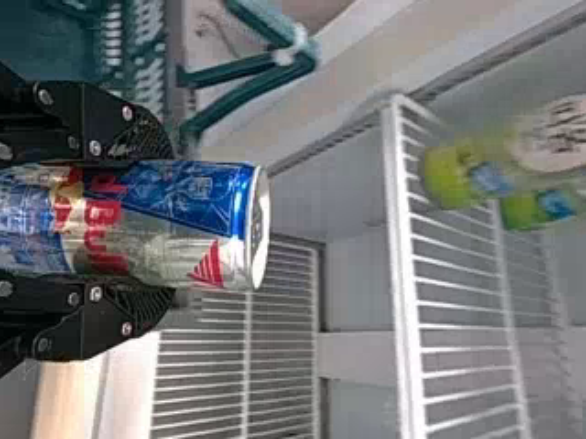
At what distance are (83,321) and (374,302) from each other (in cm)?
65.3

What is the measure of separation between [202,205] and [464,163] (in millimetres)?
222

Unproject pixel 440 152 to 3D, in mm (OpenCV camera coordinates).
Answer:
(118, -54, 315)

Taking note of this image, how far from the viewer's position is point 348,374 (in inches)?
28.56

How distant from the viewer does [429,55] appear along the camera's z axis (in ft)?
0.980

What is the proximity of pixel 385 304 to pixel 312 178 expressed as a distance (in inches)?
12.14

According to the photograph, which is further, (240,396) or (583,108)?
(240,396)

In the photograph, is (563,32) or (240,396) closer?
(563,32)

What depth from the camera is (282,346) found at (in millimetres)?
750

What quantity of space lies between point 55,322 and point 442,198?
28.2cm

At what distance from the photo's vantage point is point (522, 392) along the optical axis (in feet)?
1.171

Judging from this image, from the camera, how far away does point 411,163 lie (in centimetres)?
33.0

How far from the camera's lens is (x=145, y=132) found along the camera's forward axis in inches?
6.46

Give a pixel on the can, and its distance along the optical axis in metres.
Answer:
(182,220), 0.150 metres

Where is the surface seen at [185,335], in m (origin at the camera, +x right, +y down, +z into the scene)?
(-0.172, 0.187, 0.643)

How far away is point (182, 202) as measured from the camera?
152 mm

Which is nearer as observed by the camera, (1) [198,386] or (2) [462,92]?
(2) [462,92]

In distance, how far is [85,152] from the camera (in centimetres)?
13.0
